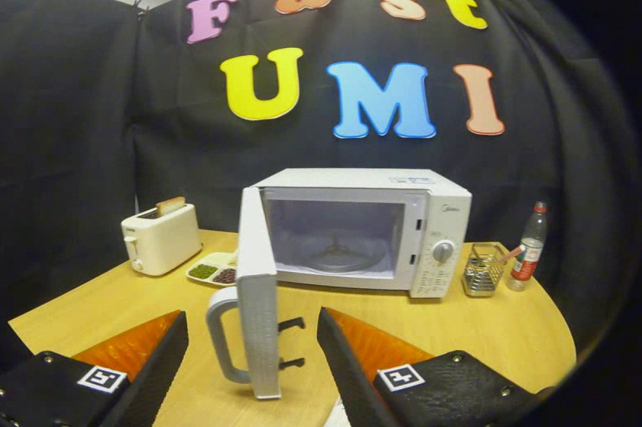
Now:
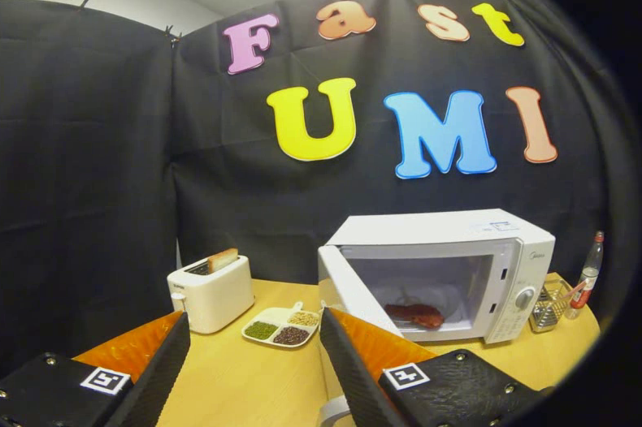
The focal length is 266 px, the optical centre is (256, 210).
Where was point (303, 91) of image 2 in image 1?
[254, 58]
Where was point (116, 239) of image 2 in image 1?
[80, 196]
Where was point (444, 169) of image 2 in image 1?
[382, 131]
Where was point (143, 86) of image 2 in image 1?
[107, 55]
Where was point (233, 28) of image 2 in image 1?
[196, 2]
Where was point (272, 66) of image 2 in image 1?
[228, 36]
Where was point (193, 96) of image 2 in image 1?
[153, 63]
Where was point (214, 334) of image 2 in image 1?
[163, 276]
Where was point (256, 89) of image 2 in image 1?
[211, 57]
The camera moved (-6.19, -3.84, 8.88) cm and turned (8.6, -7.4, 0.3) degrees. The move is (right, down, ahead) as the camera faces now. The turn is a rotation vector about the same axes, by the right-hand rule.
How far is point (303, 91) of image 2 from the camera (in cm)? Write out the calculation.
In image 1: (254, 58)
Lens distortion: too large to triangulate
Depth by eye: about 83.8 cm
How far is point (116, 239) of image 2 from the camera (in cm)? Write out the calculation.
In image 1: (80, 196)
Lens distortion: too large to triangulate
Depth by eye: about 85.2 cm
